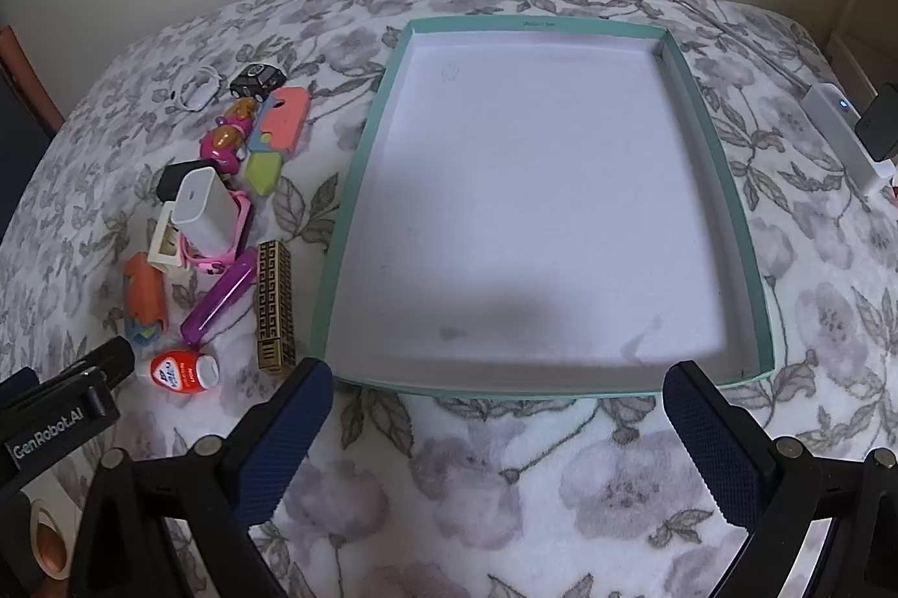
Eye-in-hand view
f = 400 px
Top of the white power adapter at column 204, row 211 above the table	6 cm
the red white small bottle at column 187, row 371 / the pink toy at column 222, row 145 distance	17 cm
